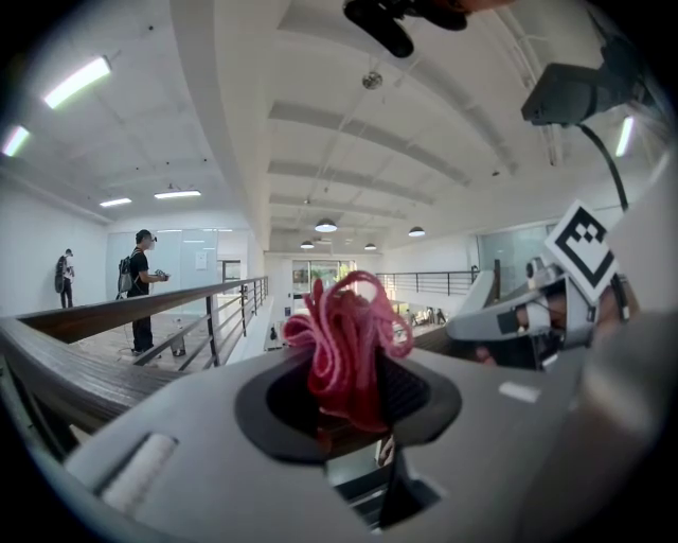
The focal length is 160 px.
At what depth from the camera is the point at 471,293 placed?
285.6 cm

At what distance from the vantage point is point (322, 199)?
16.605 feet

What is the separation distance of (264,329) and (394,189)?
16.489 ft

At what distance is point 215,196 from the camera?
3711 millimetres

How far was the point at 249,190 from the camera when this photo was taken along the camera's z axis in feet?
6.17

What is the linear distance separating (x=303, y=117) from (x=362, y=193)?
3035 mm

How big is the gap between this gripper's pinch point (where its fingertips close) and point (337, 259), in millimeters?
7009

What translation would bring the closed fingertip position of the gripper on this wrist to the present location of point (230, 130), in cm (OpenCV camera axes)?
(-82.6, -104.1, 71.9)

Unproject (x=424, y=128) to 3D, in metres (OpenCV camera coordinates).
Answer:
(1.591, -2.563, 2.267)

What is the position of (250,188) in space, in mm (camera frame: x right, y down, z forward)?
(-1272, -1068, 1955)

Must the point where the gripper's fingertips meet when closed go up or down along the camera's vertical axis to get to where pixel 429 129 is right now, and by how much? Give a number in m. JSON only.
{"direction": "up", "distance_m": 2.623}

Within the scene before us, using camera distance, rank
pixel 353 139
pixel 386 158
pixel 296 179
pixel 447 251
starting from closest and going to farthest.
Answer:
pixel 353 139, pixel 386 158, pixel 296 179, pixel 447 251

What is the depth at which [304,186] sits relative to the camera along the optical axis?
421.5cm

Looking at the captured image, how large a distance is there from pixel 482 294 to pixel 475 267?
7.649 ft

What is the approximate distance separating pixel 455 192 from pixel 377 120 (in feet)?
12.79

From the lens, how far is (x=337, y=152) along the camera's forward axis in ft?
10.15

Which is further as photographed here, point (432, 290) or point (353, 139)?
point (432, 290)

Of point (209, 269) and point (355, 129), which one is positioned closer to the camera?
point (355, 129)

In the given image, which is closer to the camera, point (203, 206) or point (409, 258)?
point (203, 206)

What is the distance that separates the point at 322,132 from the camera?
2498 mm

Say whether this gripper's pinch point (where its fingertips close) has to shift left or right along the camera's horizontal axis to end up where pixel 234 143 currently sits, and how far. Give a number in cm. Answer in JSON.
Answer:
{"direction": "left", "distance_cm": 88.6}

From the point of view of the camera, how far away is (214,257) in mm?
3552

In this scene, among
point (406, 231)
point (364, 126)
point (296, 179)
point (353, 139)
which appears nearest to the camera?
point (364, 126)

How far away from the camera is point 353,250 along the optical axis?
722.9 centimetres

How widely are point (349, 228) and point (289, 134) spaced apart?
490.6 centimetres

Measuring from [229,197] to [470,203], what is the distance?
7.29m

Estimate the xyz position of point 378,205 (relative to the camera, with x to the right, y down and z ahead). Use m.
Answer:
(1.413, -2.161, 5.596)
